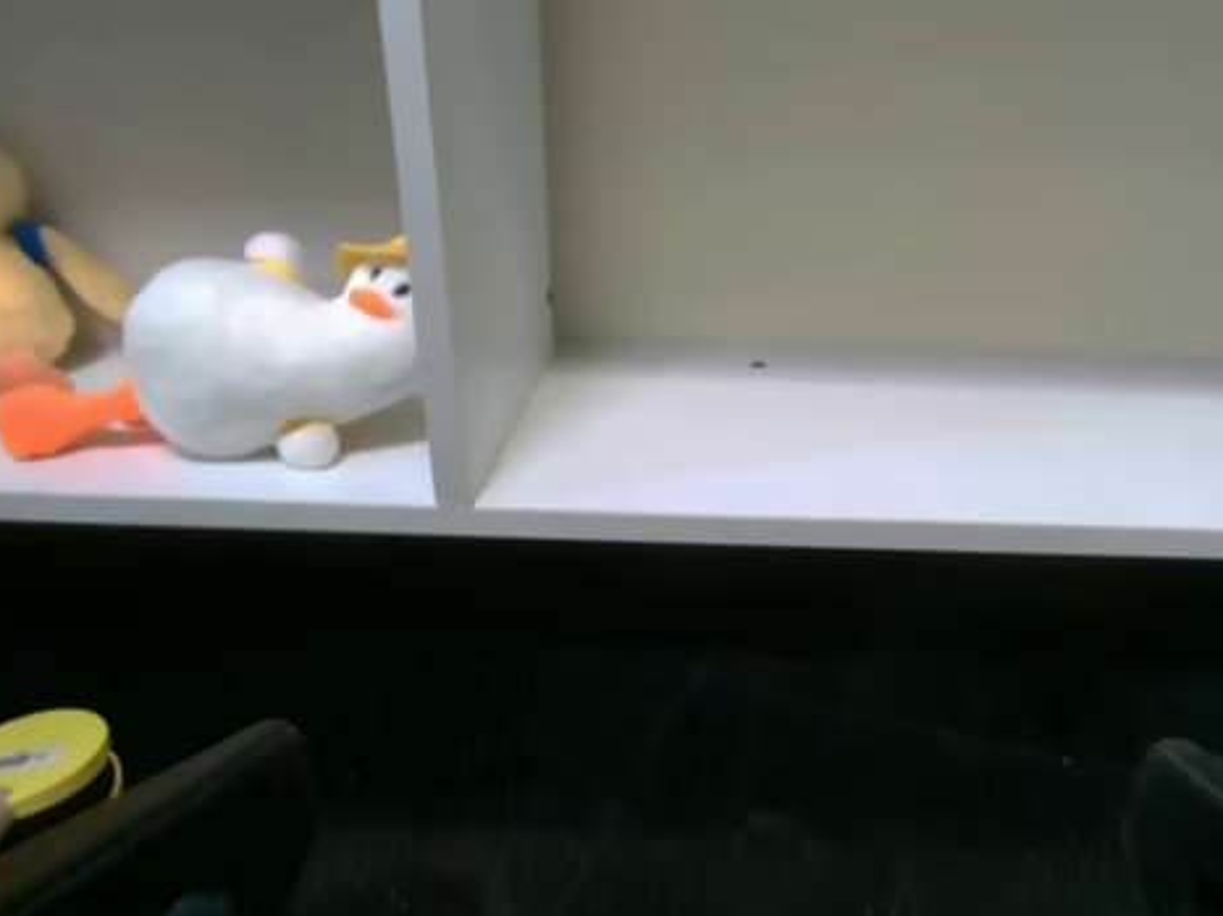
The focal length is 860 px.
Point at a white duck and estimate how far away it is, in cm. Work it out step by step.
Position in the image: (255, 355)
Edge pixels: (200, 455), (204, 261)
Size in the image = sqrt((204 - 200)**2 + (455 - 261)**2) = 194 px
Actual size ~ 7.5 cm
Distance = focal length * actual size / size in the image = 860 * 7.5 / 194 = 33.2 cm
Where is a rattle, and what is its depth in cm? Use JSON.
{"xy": [6, 770], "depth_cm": 29.7}
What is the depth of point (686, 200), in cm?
46.2
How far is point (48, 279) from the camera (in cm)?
40.5
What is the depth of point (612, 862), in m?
0.285
